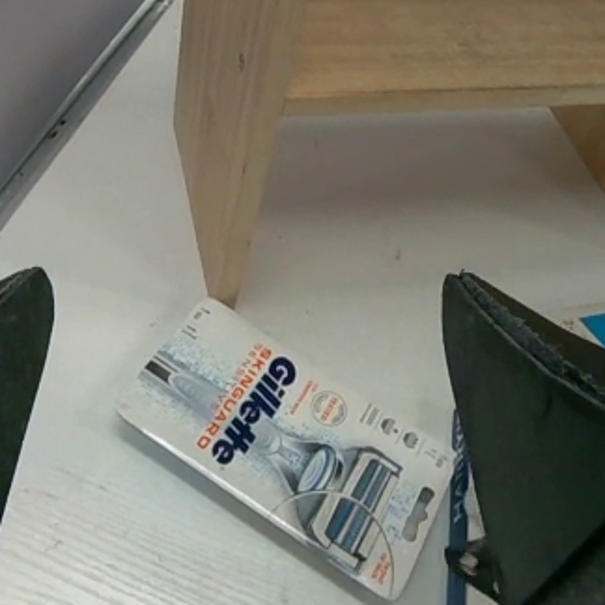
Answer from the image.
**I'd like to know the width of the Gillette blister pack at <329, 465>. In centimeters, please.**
9.8 centimeters

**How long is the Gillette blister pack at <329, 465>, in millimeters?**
198 millimeters

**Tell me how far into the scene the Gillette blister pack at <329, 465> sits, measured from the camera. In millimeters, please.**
449 millimeters

